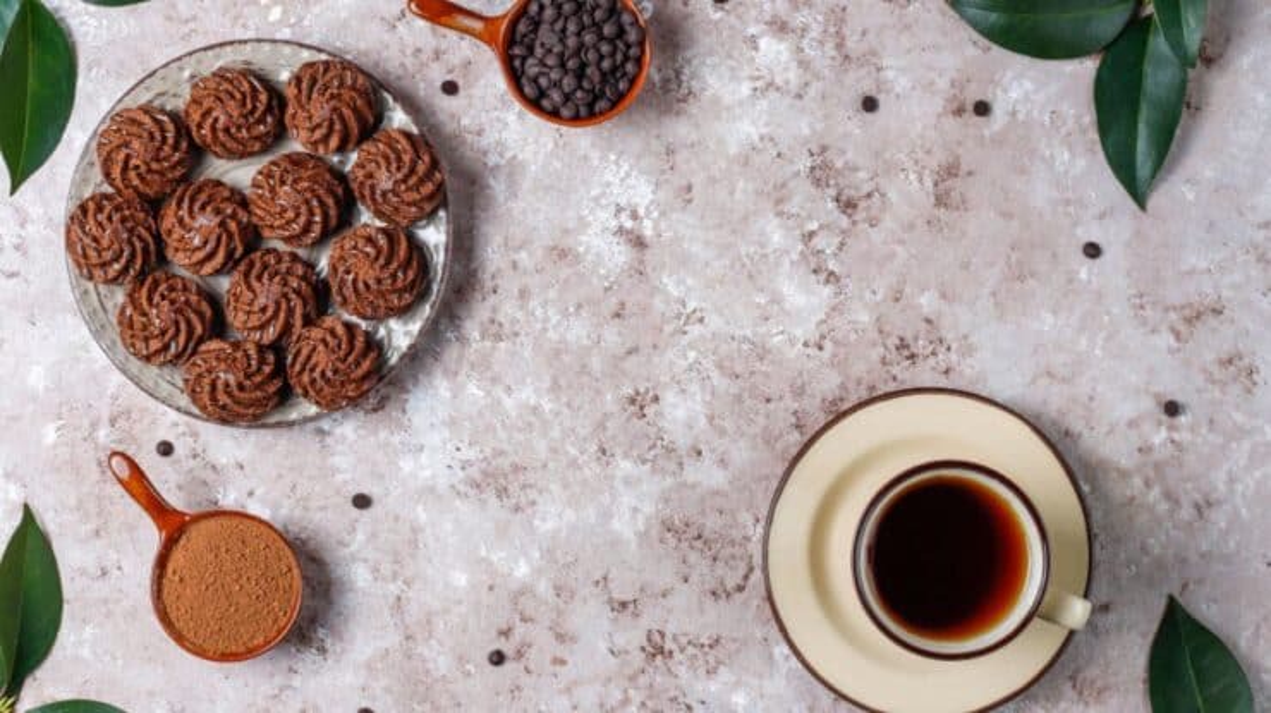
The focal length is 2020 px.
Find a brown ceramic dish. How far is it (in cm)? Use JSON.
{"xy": [170, 536], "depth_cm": 94.8}
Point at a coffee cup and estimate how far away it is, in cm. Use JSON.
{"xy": [957, 562], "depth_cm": 89.3}
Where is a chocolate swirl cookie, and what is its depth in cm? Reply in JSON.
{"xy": [145, 152], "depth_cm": 93.6}
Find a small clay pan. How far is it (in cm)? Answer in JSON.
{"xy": [241, 579], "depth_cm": 94.9}
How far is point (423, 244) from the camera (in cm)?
94.7
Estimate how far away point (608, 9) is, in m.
0.931
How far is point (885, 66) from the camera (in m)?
0.966
